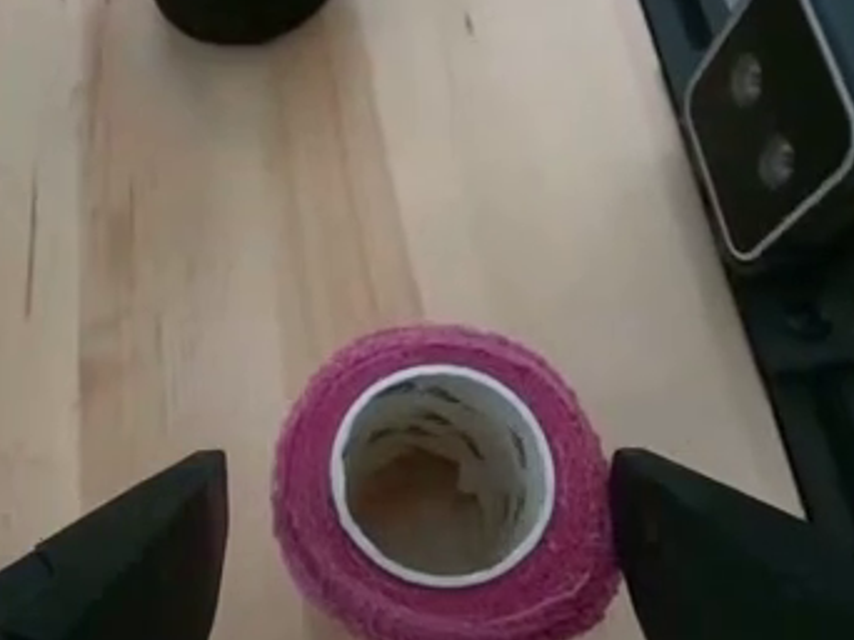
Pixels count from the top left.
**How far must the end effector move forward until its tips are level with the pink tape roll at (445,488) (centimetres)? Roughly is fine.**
4

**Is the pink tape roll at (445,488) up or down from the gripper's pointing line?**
down

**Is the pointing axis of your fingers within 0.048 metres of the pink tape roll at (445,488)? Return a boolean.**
True

